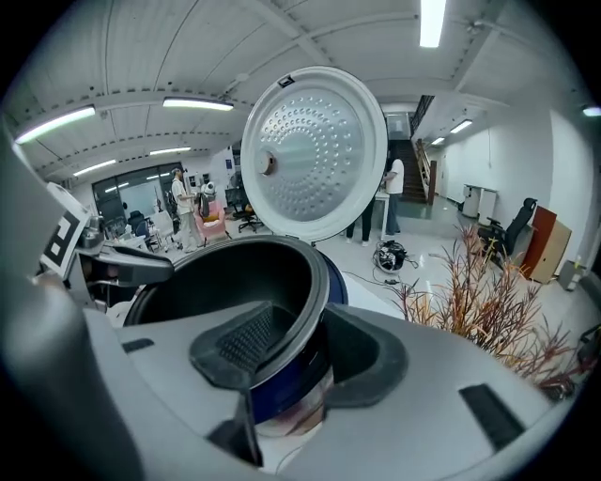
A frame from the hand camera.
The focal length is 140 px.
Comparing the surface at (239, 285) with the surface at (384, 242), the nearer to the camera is the surface at (239, 285).
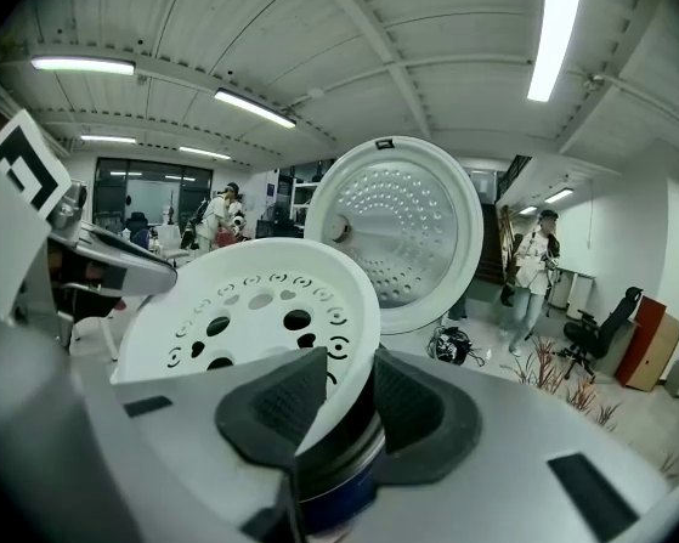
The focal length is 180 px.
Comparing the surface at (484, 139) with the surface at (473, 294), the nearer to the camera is the surface at (484, 139).
